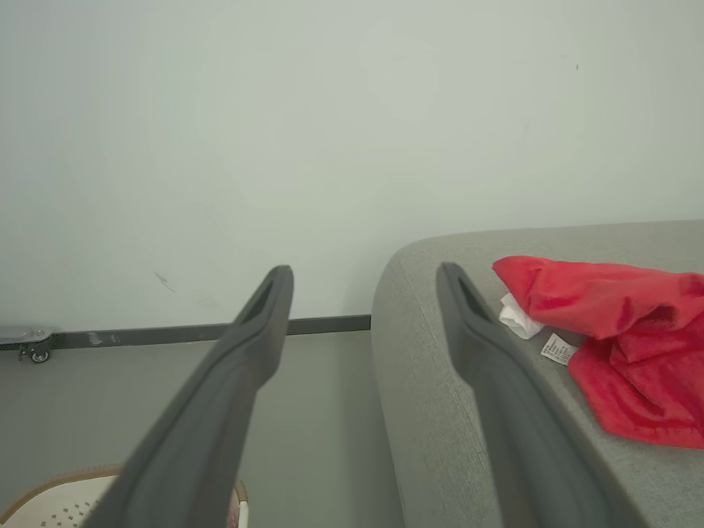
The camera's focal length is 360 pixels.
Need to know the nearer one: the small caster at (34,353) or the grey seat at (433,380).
the grey seat
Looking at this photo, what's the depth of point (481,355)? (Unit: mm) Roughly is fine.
77 mm
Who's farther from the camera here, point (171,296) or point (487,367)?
point (171,296)
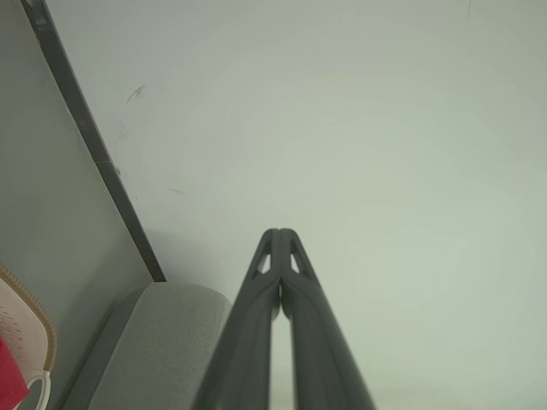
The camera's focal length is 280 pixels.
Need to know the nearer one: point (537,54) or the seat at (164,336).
point (537,54)
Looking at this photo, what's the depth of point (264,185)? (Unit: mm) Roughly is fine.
614 mm
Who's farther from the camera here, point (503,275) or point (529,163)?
point (503,275)
